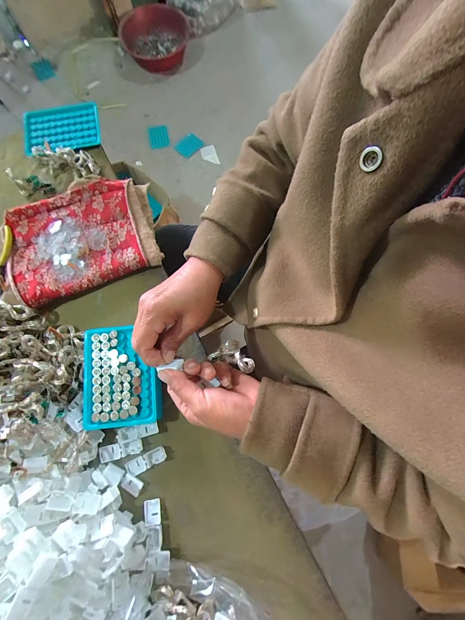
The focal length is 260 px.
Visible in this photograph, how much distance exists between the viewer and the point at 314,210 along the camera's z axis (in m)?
0.213

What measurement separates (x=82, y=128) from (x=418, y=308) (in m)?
0.582

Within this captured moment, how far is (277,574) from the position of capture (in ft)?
1.061

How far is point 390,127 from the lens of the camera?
120 millimetres

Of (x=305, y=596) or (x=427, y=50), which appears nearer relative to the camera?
(x=427, y=50)

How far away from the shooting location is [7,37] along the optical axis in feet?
4.414

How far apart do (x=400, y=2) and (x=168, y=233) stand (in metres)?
0.404

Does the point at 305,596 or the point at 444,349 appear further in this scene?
the point at 305,596

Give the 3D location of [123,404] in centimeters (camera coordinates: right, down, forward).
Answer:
(-14.2, 12.2, 33.9)

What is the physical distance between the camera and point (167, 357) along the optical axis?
0.959ft

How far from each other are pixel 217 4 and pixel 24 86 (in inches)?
41.87

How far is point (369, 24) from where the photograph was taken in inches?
6.04

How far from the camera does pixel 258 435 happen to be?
0.819 ft

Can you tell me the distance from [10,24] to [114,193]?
69.49 inches

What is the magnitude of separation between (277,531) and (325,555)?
0.890 meters

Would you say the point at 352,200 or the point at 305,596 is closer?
the point at 352,200

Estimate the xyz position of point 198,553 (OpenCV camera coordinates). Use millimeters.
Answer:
(-43, 305, 326)

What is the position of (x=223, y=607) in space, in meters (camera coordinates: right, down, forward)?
(-0.010, 0.343, 0.300)

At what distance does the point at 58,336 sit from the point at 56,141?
0.349 metres

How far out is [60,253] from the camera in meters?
0.395

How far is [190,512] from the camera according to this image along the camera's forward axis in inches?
13.35

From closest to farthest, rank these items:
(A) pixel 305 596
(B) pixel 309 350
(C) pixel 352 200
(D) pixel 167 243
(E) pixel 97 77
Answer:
(C) pixel 352 200, (B) pixel 309 350, (A) pixel 305 596, (D) pixel 167 243, (E) pixel 97 77

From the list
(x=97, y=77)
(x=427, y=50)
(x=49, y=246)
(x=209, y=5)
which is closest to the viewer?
(x=427, y=50)
